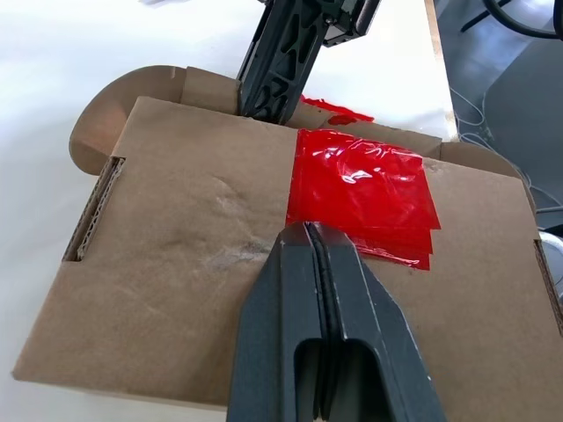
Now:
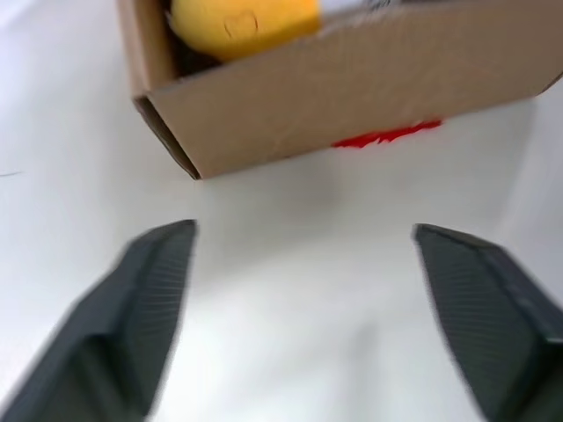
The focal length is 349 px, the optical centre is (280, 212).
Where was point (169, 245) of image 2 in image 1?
on the gripper
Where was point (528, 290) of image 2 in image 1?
on the gripper
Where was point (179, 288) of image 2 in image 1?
on the gripper
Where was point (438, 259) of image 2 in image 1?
on the gripper
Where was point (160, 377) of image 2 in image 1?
on the gripper
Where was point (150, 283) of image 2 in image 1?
on the gripper
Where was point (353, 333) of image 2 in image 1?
out of view
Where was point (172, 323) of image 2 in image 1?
on the gripper
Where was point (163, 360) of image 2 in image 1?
on the gripper
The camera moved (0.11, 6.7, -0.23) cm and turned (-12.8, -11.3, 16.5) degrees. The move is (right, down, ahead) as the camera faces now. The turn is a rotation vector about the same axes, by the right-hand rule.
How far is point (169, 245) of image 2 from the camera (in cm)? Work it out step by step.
In image 1: it moves with the camera, so can't triangulate
Depth by eye ≈ 7.8 cm
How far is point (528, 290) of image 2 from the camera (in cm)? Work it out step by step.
In image 1: it moves with the camera, so can't triangulate
Depth by eye ≈ 6.3 cm
